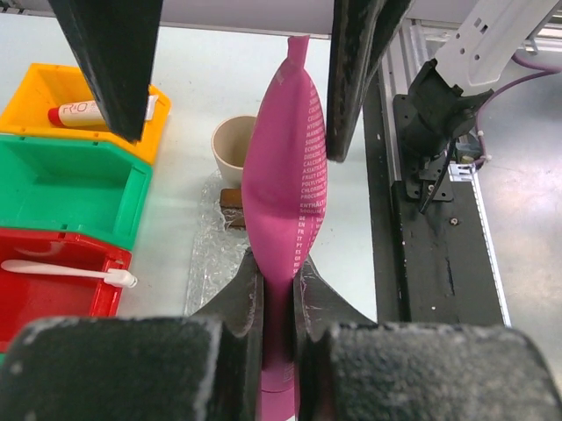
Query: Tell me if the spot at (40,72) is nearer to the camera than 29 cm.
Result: no
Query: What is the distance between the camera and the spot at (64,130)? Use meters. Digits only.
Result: 0.42
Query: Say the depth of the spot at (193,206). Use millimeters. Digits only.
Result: 475
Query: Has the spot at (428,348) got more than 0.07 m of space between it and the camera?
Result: no
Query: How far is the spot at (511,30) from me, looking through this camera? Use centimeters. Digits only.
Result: 33
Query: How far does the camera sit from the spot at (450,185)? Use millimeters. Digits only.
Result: 509
